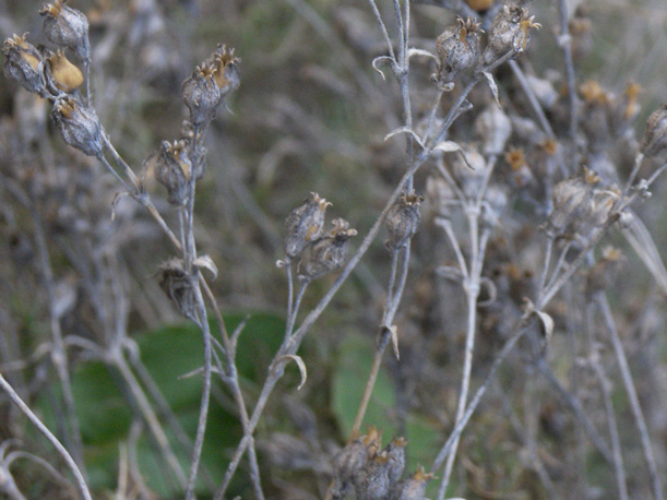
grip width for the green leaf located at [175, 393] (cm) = 3.8
